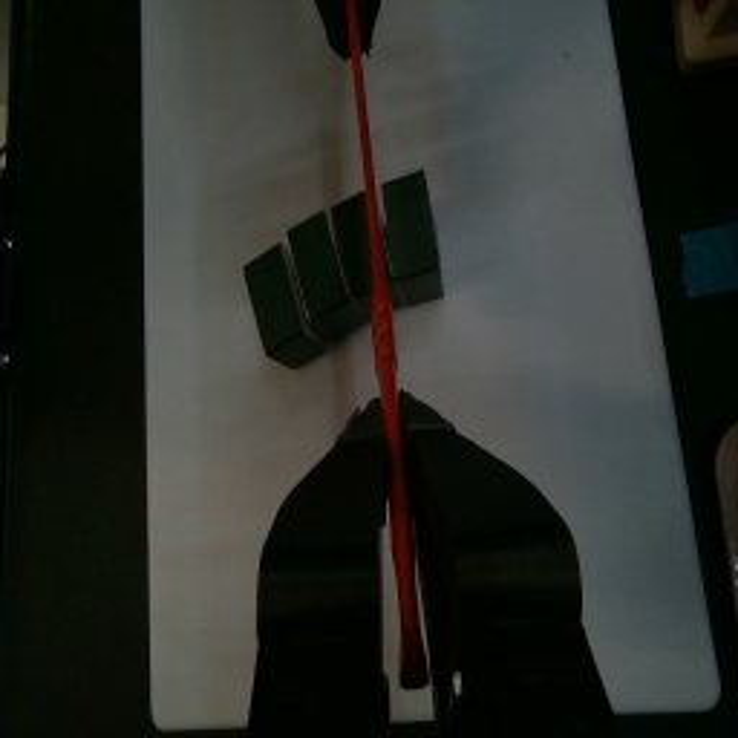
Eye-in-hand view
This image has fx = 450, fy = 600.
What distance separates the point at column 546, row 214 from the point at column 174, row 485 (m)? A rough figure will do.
0.23 meters
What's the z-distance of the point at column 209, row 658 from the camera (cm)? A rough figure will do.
24 centimeters
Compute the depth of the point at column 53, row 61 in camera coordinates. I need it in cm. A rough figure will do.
32 centimeters
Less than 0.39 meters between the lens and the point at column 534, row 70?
Yes
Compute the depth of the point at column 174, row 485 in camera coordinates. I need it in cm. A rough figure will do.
26 centimeters
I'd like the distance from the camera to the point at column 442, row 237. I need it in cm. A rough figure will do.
24 centimeters
